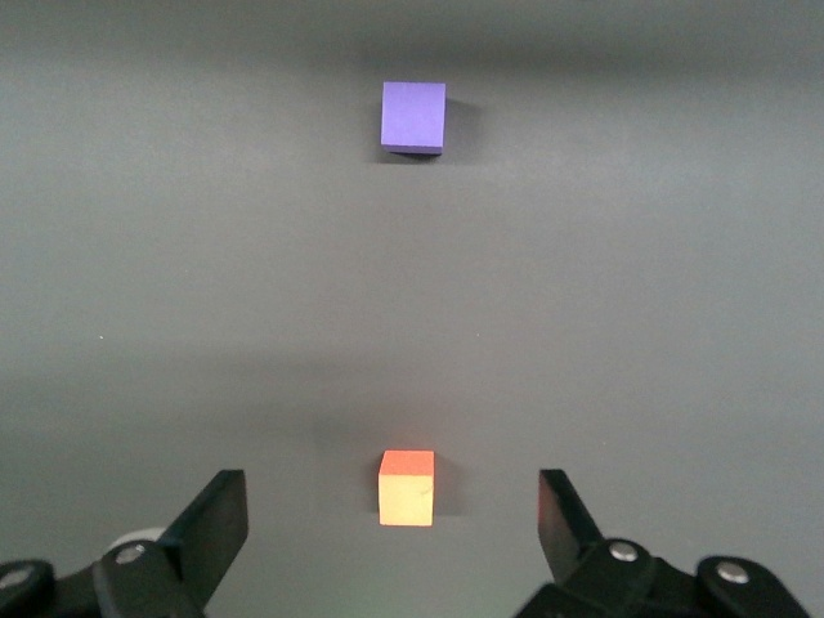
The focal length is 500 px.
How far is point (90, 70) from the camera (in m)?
0.56
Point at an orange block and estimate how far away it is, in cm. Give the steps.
Pixel: (407, 470)
Edge pixels: (406, 451), (406, 524)
Size in pixels = 524 − 451 = 73 px
Physical size ≈ 8.3 cm
Distance = focal length × physical size ÷ size in pixels = 500 × 8.3 ÷ 73 = 56.8 cm
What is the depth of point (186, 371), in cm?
61.5
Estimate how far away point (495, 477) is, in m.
0.62
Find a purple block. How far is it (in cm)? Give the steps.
Pixel: (413, 106)
Edge pixels: (413, 83), (413, 152)
Size in pixels = 152 − 83 = 69 px
Physical size ≈ 6.6 cm
Distance = focal length × physical size ÷ size in pixels = 500 × 6.6 ÷ 69 = 47.8 cm
